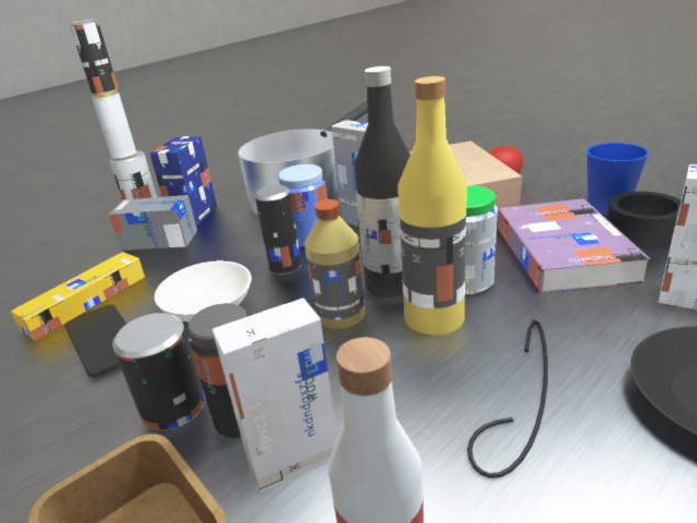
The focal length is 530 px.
The camera sees the can at pixel (133, 177) at a depth of 1104 mm.
In camera coordinates, the bottle at pixel (380, 189) has a depth of 675 mm.
For the spot at pixel (590, 220) versus the spot at pixel (186, 175), closer to the camera is the spot at pixel (590, 220).
From the lens, the spot at pixel (400, 309) is about 729 mm away.
The distance from the camera to the spot at pixel (627, 25) exceeds that to the spot at pixel (612, 137) by 1156 mm.
The vector from the bottle at pixel (380, 189) to the can at pixel (133, 177) has a length of 663 mm.
From the viewpoint of this photo, the spot at pixel (501, 223) is 879 mm away.
